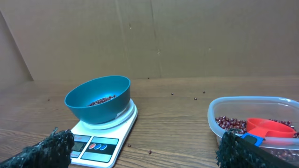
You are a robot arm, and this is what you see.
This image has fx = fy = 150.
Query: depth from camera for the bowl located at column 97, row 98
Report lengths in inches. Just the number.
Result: 18.3
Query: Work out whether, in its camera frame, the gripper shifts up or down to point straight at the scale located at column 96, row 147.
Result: down
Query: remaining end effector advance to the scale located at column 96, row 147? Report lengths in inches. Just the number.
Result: 6.5
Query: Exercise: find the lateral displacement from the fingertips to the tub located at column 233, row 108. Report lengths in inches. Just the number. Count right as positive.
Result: 7.0
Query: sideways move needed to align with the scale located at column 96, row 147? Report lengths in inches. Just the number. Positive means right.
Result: -4.5
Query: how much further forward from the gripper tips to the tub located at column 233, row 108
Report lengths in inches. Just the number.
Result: 7.7
